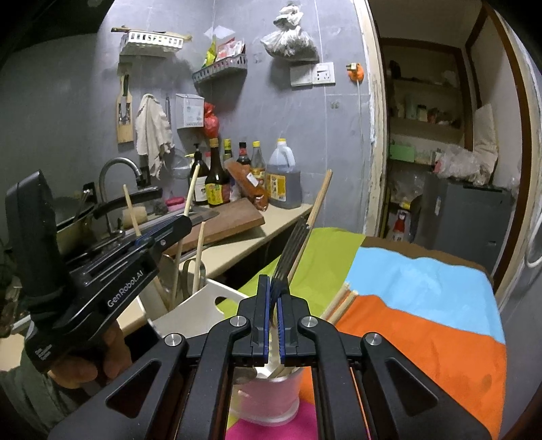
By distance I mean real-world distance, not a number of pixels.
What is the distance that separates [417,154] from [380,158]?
51.82 inches

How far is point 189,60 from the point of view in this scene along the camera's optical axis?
69.9 centimetres

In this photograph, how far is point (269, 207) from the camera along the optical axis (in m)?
0.782

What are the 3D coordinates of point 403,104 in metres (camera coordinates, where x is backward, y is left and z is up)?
(-1.316, -1.185, 1.077)

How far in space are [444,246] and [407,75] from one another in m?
1.531

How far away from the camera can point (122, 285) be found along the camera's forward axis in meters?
0.092

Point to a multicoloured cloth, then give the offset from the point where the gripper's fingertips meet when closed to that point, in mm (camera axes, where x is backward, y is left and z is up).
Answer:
(416, 304), offset (-133, -244, -94)

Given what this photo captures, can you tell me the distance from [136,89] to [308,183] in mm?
796

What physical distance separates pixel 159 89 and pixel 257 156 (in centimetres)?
53.4

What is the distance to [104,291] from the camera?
0.081m

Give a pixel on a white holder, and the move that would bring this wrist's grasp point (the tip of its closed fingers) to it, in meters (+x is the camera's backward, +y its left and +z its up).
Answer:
(196, 311), offset (-0.058, 0.073, -0.049)

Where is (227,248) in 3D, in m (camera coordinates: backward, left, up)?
(-0.493, 0.099, -0.055)

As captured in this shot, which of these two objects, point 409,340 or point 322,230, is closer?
point 409,340

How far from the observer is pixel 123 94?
1.704 feet

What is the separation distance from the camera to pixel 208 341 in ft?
0.218

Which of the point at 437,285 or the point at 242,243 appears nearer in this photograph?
the point at 437,285

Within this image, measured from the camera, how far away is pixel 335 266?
0.380 meters

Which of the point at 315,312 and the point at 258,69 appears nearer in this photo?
the point at 315,312

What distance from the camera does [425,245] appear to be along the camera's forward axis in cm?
100.3

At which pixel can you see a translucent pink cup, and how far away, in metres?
[267, 396], 0.104 metres

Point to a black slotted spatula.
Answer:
(291, 250)
